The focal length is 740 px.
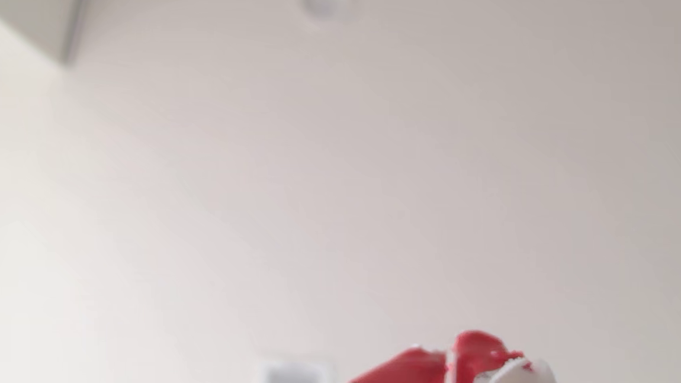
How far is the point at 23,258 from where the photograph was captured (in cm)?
57.2

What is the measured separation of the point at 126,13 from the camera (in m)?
0.587

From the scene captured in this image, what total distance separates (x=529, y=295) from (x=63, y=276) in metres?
0.378

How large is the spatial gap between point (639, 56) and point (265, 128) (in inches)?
12.27

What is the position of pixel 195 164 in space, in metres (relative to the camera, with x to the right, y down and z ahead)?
(-0.115, -0.022, 0.569)

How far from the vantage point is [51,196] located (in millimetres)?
576

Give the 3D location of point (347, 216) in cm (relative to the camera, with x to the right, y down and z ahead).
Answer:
(0.6, 1.9, 55.7)

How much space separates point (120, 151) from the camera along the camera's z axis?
0.575 metres

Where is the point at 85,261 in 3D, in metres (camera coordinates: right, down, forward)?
(-0.211, 0.057, 0.568)

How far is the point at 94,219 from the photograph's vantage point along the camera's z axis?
0.571 meters

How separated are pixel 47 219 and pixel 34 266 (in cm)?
4.2

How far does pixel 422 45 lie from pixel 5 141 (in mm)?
372

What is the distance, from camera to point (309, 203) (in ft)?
1.838

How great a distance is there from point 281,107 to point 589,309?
288mm

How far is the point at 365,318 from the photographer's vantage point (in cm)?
54.8

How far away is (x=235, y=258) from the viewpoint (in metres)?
0.559

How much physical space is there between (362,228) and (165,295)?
0.164m

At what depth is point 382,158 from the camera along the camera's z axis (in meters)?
0.560
